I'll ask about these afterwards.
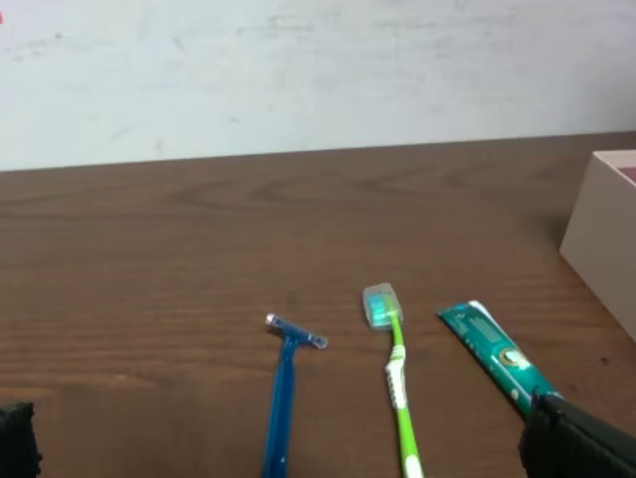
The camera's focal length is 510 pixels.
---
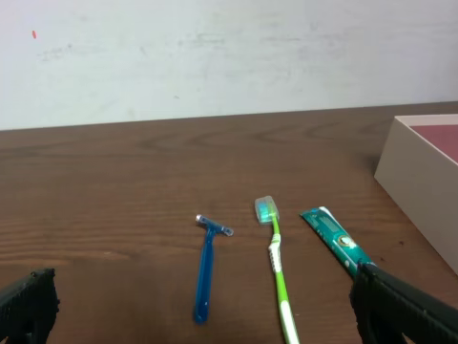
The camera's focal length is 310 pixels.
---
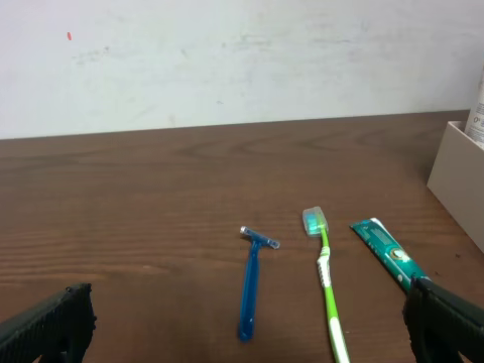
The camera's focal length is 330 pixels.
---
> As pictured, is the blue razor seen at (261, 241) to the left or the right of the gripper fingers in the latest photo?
right
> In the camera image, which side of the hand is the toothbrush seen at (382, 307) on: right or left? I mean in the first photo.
right
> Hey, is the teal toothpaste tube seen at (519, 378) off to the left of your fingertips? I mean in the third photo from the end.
nope
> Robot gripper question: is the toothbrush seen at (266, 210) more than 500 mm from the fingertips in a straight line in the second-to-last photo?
nope
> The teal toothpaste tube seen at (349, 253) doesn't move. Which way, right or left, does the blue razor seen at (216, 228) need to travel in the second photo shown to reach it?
right
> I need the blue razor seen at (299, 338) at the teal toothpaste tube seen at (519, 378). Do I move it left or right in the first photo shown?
right
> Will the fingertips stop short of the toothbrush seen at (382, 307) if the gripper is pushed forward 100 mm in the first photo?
yep
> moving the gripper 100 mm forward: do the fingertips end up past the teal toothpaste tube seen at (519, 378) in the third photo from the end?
nope
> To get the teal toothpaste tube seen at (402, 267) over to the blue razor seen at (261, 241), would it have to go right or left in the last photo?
left
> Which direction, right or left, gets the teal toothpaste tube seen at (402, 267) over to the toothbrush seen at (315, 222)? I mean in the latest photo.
left
